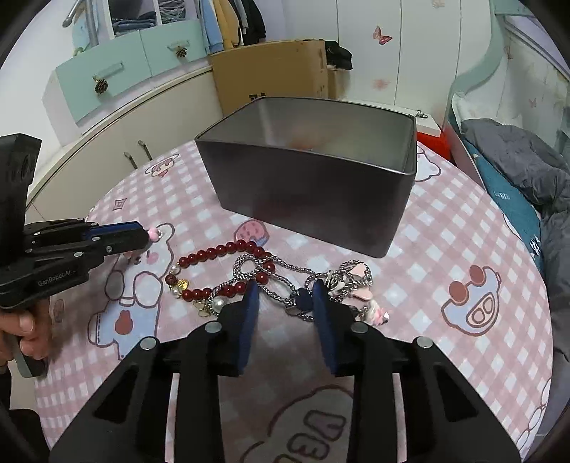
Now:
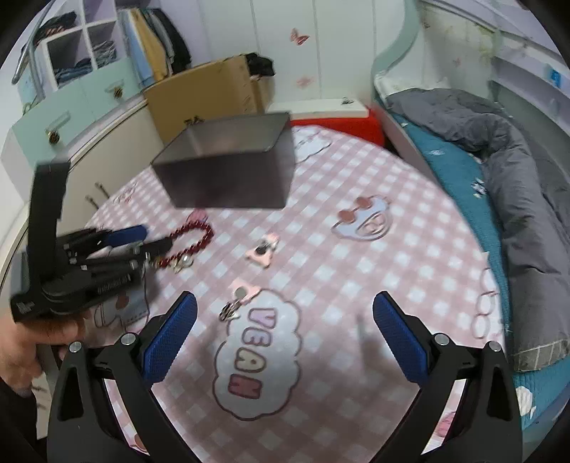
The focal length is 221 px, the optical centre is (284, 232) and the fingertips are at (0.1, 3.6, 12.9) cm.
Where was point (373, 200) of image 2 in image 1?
[486, 274]
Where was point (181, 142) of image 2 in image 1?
[246, 118]
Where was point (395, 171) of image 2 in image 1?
[505, 235]
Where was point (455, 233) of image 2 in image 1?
[542, 334]
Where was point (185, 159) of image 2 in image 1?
[247, 143]
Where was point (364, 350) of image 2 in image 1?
out of view
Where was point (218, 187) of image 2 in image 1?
[294, 198]
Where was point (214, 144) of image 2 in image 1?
[293, 131]
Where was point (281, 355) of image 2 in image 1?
out of view
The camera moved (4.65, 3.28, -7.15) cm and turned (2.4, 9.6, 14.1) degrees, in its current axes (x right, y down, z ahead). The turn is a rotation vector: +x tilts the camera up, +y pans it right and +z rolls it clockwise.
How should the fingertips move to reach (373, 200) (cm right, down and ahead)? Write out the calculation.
In image 1: (486, 274)
Lens distortion: too large to triangulate
Estimated depth ≈ 20.6 cm
Right of the camera ≈ 8.9 cm
Down from the camera ≈ -3.2 cm
Offset = (right, down, depth) - fingertips = (8.9, -3.2, 20.6) - (0.1, 3.6, 12.9) = (8.8, -6.8, 7.7) cm
Is that point where the fingertips would close? no
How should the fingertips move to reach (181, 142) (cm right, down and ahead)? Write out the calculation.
In image 1: (246, 118)
Lens distortion: too large to triangulate
Estimated depth ≈ 24.3 cm
Right of the camera ≈ -13.1 cm
Down from the camera ≈ -11.5 cm
Offset = (right, down, depth) - fingertips = (-13.1, -11.5, 24.3) - (0.1, 3.6, 12.9) = (-13.2, -15.1, 11.4) cm
Is that point where the fingertips would close? no
